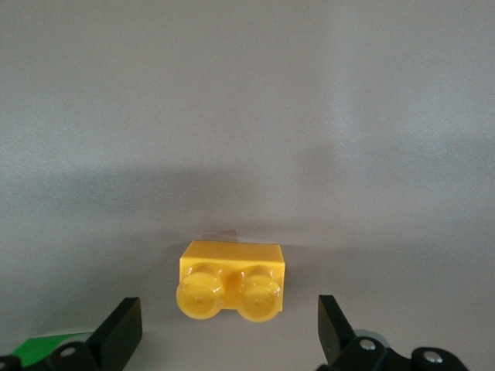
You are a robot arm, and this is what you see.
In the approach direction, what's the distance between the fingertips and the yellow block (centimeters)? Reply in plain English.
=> About 1.6 cm, forward only.
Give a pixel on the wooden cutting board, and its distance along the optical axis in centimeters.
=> The camera can't see the wooden cutting board from here.
